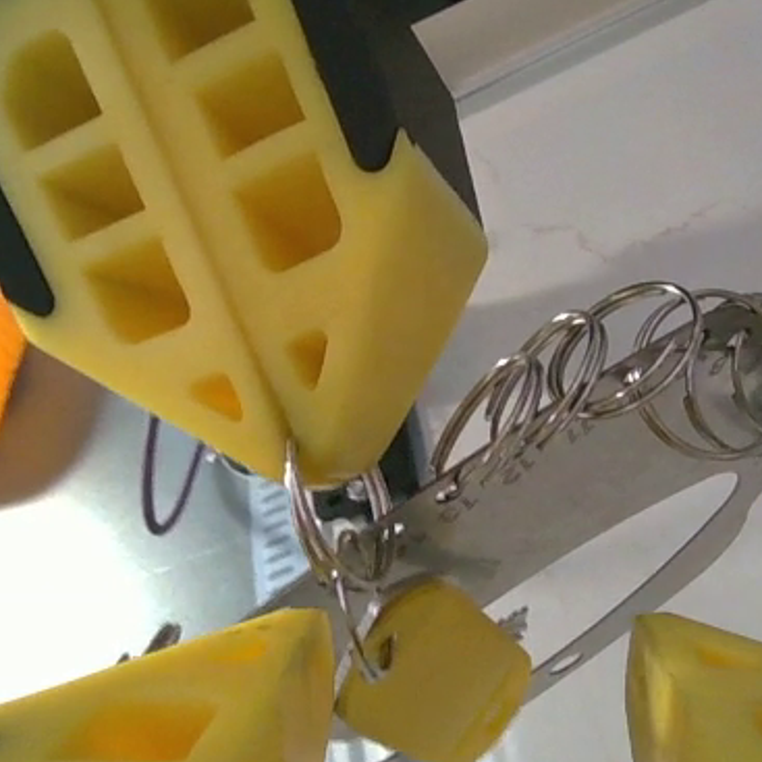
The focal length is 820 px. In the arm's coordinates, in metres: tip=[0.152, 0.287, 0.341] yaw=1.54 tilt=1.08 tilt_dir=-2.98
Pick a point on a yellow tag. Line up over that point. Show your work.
Yellow tag: pixel (432, 673)
Going straight down, the gripper lands at: (520, 676)
Offset right in the image ≈ -0.010 m
Offset up in the image ≈ 0.001 m
Image right, in the arm's axes = (cos(yaw), sin(yaw)) = (cos(1.54), sin(1.54)) = (0.031, 1.000)
Image up, in the arm's axes = (-sin(yaw), cos(yaw)) = (-1.000, 0.031)
Move = offset right · image right + offset up · image up = -0.010 · (0.031, 1.000) + 0.001 · (-1.000, 0.031) = (-0.001, -0.010) m
Target = tip + move = (0.152, 0.287) + (-0.001, -0.010) = (0.151, 0.277) m
Distance to move = √((-0.001)² + (-0.010)²) = 0.010 m
Lined up before moving (within 0.02 m)? 0.010 < 0.02, so yes
